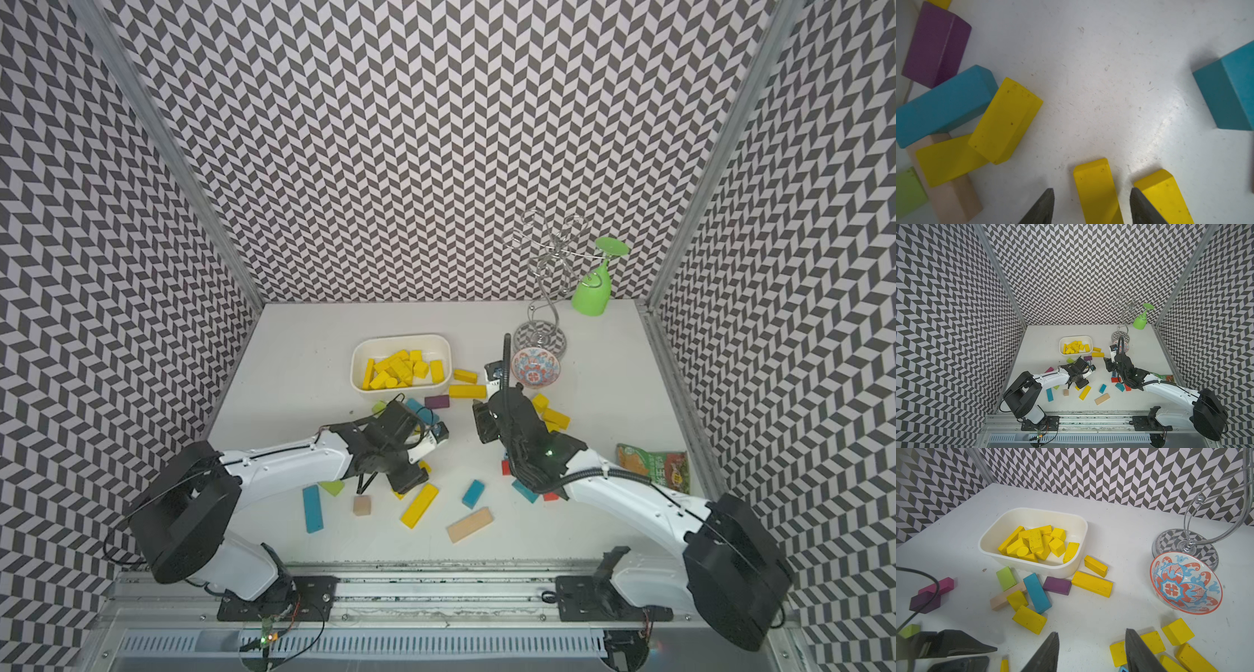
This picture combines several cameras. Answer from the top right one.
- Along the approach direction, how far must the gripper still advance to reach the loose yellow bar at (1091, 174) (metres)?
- The approach depth from the fingertips to the loose yellow bar at (1091, 174) is about 0.006 m.
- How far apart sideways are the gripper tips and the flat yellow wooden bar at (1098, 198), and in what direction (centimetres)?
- The arm's lateral step to align the jaws with the flat yellow wooden bar at (1098, 198) is 1.0 cm to the right.
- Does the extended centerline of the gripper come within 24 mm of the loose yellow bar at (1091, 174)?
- Yes
